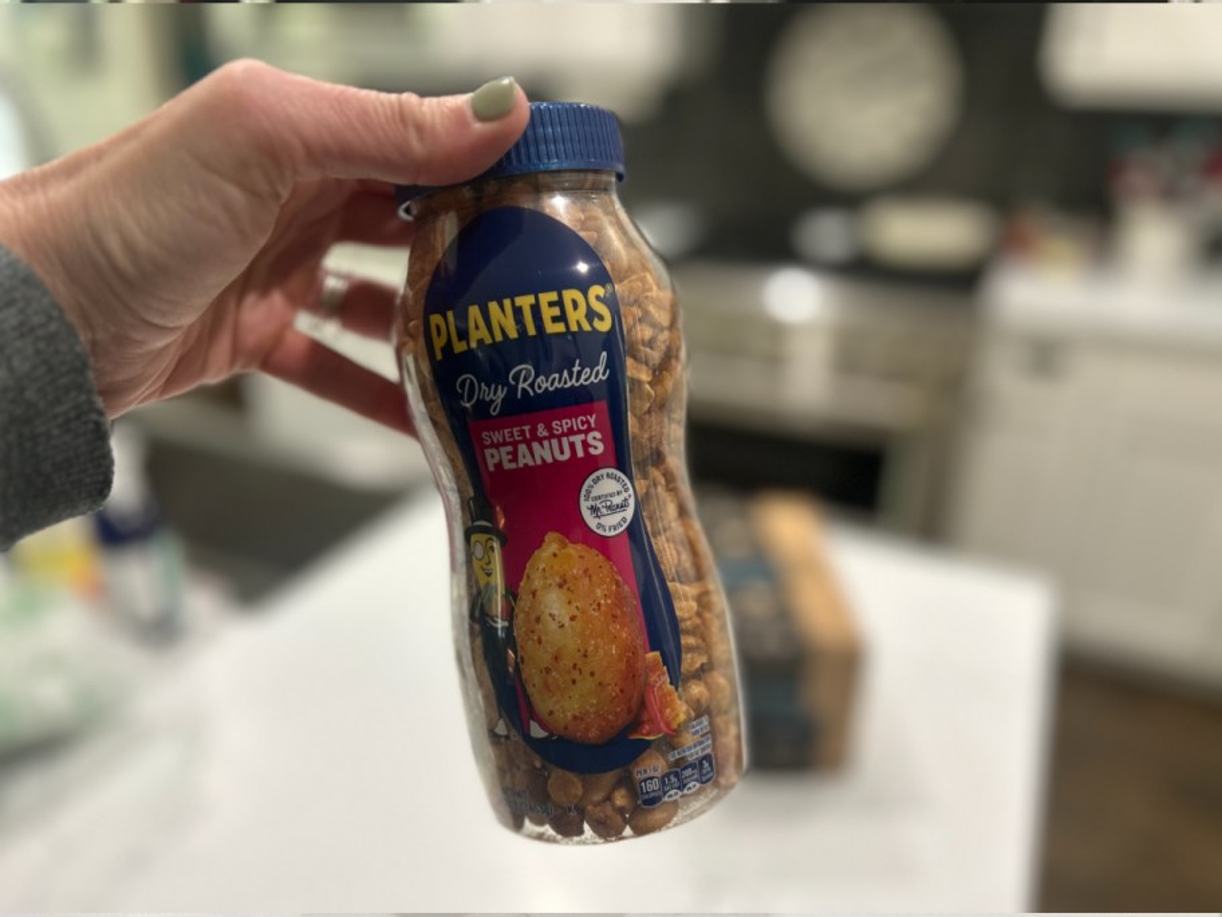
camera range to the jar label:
12 inches
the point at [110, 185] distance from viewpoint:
11 inches
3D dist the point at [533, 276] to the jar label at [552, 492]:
2 inches
